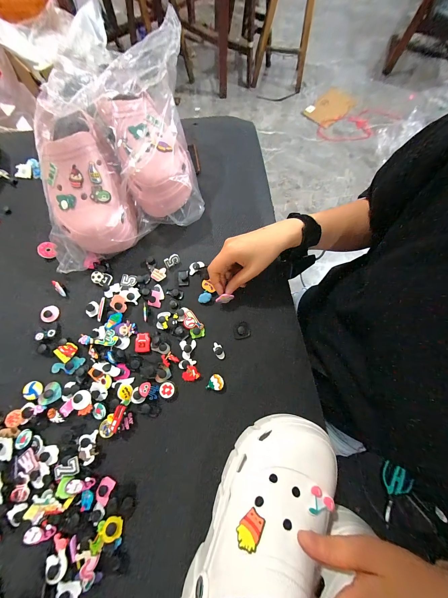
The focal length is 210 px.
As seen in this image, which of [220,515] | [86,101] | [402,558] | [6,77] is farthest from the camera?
[6,77]

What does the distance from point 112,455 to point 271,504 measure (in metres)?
0.210

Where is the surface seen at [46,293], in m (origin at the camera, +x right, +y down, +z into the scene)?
(-0.293, -0.009, 0.354)

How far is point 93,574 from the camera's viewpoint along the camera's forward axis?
247mm

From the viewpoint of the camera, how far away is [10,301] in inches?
13.80

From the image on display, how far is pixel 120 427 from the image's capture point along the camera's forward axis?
28.8 centimetres

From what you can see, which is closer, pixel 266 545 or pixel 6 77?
pixel 266 545

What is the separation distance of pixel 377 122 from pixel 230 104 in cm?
114.8

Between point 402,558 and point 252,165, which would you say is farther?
point 252,165

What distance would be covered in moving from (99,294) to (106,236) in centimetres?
9.6

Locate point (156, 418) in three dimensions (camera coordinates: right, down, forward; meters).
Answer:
(-0.095, 0.170, 0.305)

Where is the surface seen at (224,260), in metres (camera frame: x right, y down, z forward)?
(0.000, -0.055, 0.307)

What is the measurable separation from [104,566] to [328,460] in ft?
0.959

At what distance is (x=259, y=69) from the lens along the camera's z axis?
5.870 ft

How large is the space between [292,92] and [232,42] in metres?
0.561

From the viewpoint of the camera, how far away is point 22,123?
184.4 centimetres

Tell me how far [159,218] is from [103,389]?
0.283 meters

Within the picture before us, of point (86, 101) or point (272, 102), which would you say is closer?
point (86, 101)

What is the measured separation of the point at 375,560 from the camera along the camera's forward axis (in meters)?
0.176

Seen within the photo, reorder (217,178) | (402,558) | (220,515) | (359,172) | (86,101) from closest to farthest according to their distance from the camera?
(402,558)
(220,515)
(86,101)
(217,178)
(359,172)

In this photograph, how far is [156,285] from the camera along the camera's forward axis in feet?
1.171

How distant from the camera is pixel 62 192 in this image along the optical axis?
1.029 feet

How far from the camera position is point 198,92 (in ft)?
5.504
